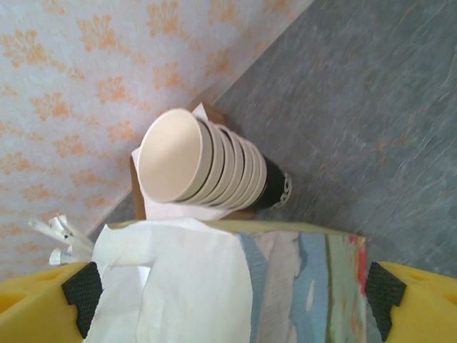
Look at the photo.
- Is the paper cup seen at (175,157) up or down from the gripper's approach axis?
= down
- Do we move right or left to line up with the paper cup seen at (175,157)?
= left
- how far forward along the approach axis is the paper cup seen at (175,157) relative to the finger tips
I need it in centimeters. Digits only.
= 18.3
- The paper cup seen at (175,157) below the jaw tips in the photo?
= no
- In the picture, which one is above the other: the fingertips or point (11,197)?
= point (11,197)
